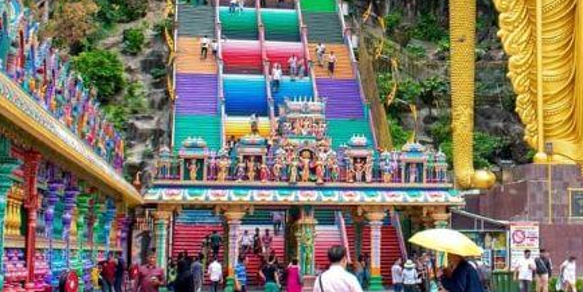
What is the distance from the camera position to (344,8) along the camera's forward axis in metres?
41.7

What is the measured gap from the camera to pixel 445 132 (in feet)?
124

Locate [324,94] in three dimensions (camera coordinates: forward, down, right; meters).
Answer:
(35.75, -1.42, 0.92)

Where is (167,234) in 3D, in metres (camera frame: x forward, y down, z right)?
(28.37, 1.92, -2.69)

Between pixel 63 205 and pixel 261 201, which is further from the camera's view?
pixel 261 201

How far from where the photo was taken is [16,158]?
12.7m

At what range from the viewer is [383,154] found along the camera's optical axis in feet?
94.2

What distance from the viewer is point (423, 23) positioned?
43.9 m

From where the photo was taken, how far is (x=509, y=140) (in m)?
39.1

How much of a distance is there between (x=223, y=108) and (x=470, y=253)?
26.2m

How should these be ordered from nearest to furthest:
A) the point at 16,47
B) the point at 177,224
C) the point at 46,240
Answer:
the point at 16,47 < the point at 46,240 < the point at 177,224

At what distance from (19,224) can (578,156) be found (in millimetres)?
15381

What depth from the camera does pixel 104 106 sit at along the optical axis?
36588mm

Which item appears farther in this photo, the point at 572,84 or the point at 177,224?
the point at 177,224

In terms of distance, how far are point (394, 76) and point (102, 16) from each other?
10.0 metres

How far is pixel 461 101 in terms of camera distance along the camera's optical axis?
89.8 ft

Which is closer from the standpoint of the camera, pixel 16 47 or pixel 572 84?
pixel 16 47

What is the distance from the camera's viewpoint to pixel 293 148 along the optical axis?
1125 inches

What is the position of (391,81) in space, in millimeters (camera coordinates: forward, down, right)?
(38740, -1955, 3038)

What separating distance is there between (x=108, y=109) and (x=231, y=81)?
11.4 feet

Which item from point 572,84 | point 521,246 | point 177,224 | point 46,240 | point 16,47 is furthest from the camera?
point 177,224

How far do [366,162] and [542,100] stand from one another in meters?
4.46

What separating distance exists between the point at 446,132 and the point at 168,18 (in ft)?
31.2
